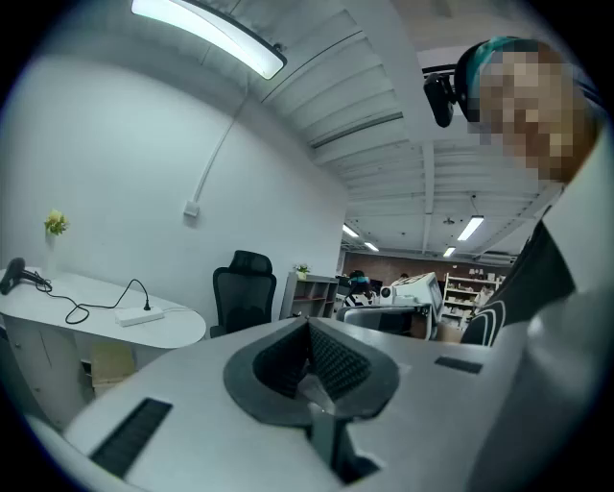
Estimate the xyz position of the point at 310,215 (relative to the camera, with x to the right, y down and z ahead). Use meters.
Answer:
(0.020, -0.371, 1.749)

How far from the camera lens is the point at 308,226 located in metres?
1.731

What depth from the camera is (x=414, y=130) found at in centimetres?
92.8

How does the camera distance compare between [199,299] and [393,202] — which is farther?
[393,202]

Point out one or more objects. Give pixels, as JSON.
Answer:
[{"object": "hair dryer", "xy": [14, 275]}, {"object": "power strip", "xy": [141, 314]}]

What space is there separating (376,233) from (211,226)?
4365mm

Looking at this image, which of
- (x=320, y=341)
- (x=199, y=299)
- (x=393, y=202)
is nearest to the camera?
(x=320, y=341)

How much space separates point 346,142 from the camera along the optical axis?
148.0 cm

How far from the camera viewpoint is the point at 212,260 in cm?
96.3

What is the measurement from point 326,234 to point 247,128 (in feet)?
5.142

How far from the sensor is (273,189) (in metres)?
1.347

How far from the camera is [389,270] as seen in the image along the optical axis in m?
4.493

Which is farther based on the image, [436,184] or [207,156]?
[436,184]

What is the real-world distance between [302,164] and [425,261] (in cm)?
488.9

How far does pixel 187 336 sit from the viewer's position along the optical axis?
427mm

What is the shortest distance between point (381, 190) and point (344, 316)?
2788mm

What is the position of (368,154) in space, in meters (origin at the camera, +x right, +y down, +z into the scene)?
(0.818, -1.249, 1.696)

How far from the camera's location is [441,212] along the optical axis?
240.3cm
